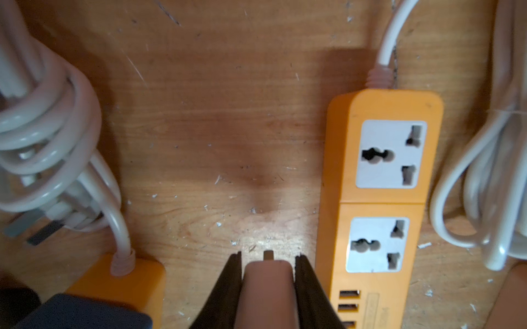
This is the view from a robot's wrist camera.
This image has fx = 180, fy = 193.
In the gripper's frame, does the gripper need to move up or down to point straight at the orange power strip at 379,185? up
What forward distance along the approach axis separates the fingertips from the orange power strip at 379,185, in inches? 0.9
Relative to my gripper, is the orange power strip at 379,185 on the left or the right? right
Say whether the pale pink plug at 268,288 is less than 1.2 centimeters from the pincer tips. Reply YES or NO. NO.
